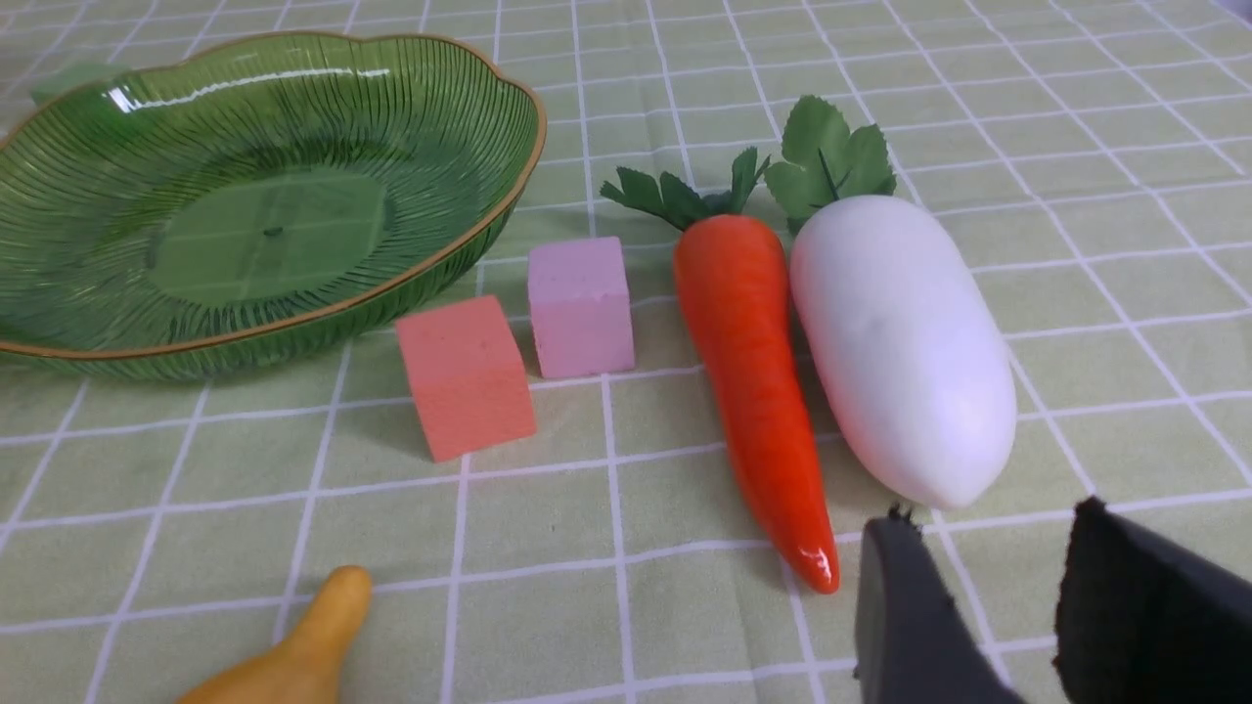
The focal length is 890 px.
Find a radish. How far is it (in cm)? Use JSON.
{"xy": [901, 342], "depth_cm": 27.5}
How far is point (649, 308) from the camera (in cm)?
36.9
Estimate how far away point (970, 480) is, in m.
0.265
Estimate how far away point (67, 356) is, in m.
0.292
